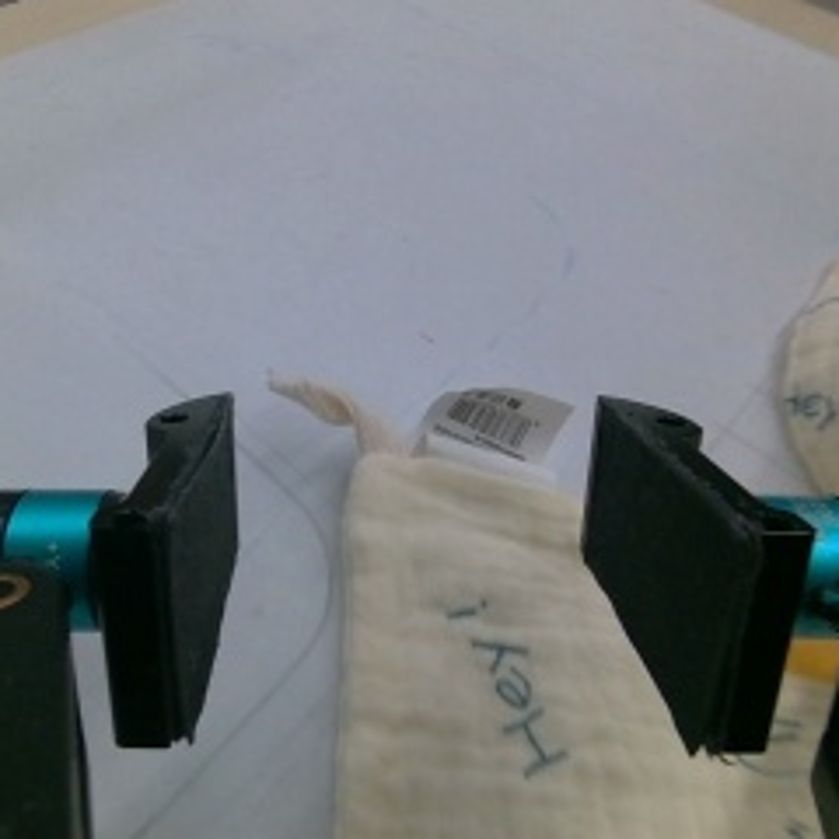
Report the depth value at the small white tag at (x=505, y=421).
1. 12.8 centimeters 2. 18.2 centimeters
2. 18.2 centimeters
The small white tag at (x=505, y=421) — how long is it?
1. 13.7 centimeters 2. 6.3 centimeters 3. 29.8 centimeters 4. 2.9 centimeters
4. 2.9 centimeters
